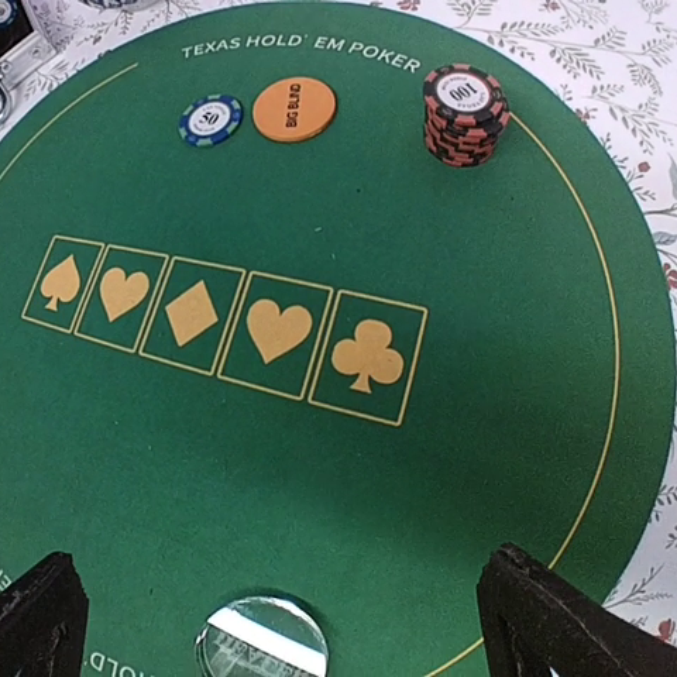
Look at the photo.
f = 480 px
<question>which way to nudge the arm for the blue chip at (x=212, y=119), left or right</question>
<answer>Left</answer>
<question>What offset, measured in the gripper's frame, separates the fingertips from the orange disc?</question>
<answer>1.1 centimeters right, then 9.8 centimeters up, then 22.7 centimeters forward</answer>
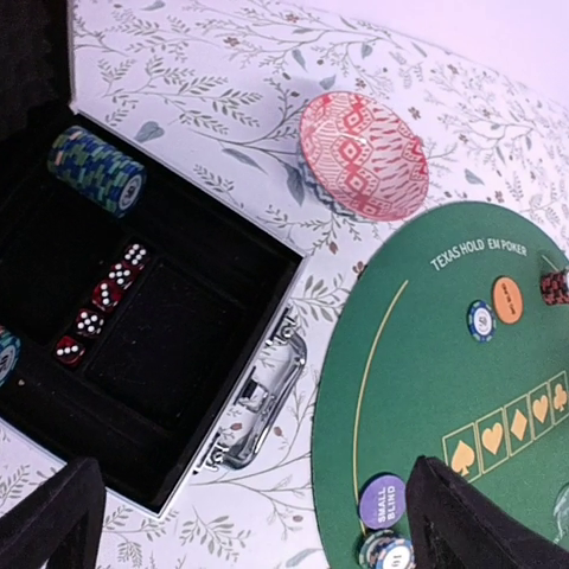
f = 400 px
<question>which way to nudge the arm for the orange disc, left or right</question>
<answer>Right</answer>
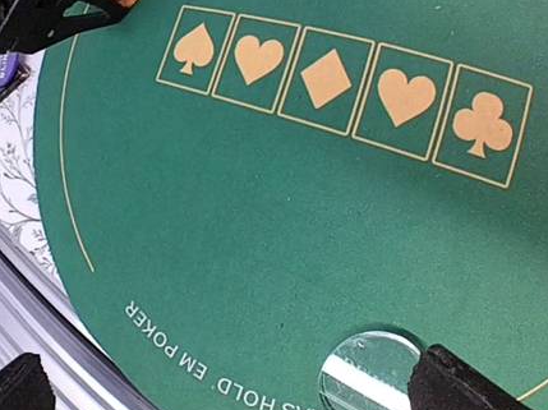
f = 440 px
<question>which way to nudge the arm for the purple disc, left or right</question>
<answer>Left</answer>
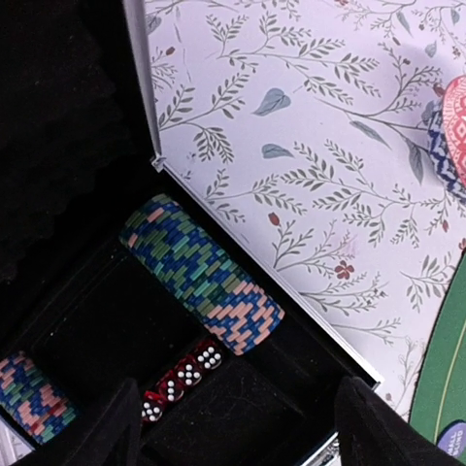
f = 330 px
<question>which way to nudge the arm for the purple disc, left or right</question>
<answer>Right</answer>
